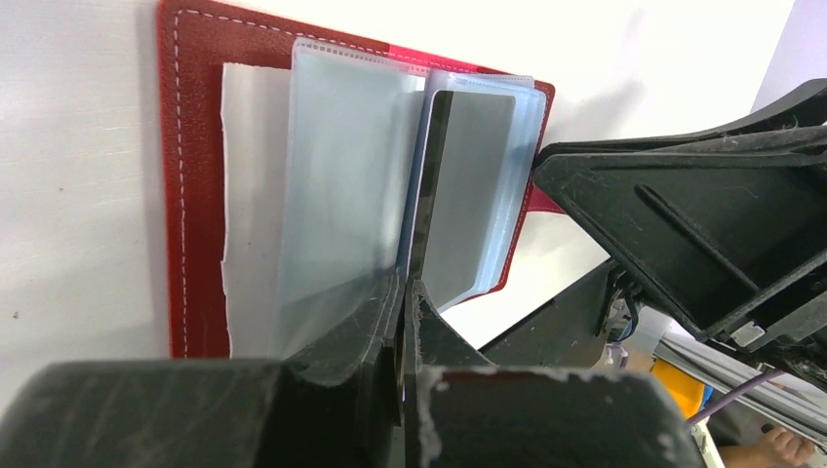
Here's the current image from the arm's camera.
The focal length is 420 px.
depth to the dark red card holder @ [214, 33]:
9.0 cm
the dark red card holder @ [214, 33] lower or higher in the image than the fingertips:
higher
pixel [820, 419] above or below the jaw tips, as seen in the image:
below
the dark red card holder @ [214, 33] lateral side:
left
